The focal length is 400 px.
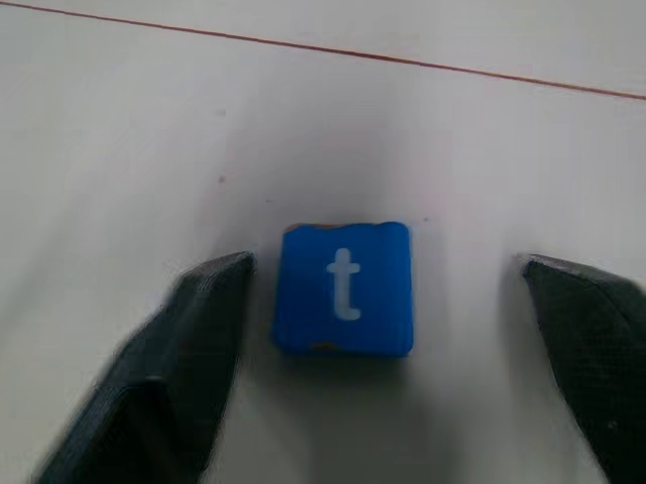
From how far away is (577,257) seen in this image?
101 millimetres

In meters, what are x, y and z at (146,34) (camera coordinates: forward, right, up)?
(0.153, -0.067, 0.081)

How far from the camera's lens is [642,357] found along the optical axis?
59mm

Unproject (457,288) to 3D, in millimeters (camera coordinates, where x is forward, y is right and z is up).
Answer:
(100, 35, -12)

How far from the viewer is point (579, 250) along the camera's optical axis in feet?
0.334

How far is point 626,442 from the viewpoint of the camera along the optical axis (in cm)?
6.5

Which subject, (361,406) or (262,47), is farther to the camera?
(262,47)

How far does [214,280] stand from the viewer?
76mm

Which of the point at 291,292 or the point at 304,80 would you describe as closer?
the point at 291,292

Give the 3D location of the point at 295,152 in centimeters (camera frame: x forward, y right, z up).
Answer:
(12.3, -0.7, 2.7)

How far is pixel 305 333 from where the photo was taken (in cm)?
8.6

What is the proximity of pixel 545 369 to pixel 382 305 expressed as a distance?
0.041 meters

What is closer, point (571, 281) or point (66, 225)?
point (571, 281)

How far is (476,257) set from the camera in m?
0.103

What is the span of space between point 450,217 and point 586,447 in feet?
0.196

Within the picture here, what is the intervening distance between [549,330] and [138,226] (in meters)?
0.106

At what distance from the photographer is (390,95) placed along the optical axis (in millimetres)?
132

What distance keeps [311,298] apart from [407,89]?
0.083 metres

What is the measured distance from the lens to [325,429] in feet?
0.281

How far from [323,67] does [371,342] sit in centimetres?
10.0
